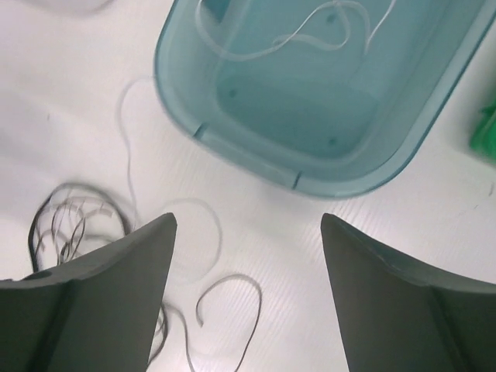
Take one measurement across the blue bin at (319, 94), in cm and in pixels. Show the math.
True span ≈ 25.0 cm
Opposite edges: (161, 98), (446, 98)
Apparent span = 446 - 161 = 285 px
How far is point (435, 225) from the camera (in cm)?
33.7
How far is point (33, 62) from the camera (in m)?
0.40
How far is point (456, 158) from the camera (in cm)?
33.3
